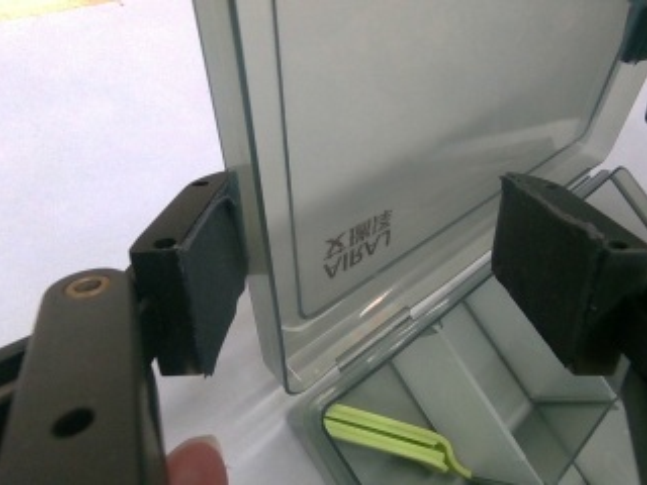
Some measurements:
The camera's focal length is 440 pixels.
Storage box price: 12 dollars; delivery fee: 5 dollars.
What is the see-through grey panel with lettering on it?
The box's open lid.
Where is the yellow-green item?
It is inside a compartment of the open plastic box.
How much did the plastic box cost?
Can't tell from the photo.
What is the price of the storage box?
12 dollars
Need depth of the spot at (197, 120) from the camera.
0.186 m
